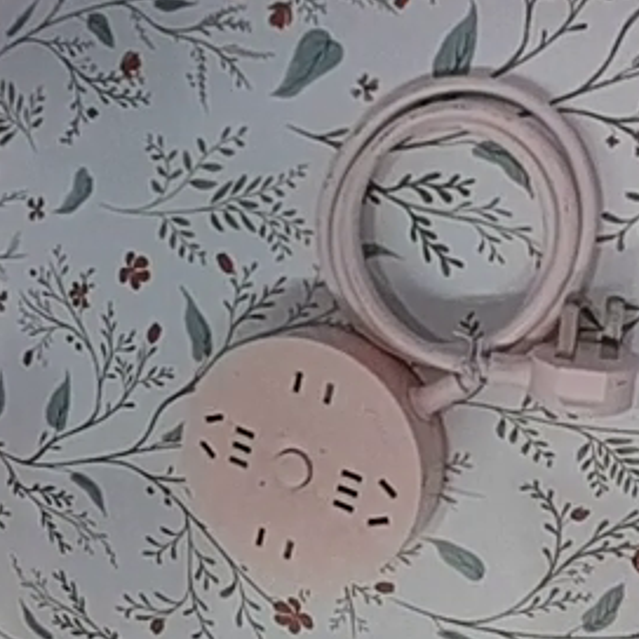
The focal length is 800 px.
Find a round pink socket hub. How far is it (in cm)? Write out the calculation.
Pixel: (313, 463)
Endpoints: (218, 361), (402, 546)
Span in the image = sqrt((402 - 218)^2 + (546 - 361)^2) = 261 px
True span: about 9.8 cm
Distance = focal length * true span / span in the image = 800 * 9.8 / 261 = 30.0 cm
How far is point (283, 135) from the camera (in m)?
0.321
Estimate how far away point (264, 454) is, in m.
0.297
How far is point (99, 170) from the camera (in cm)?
36.4
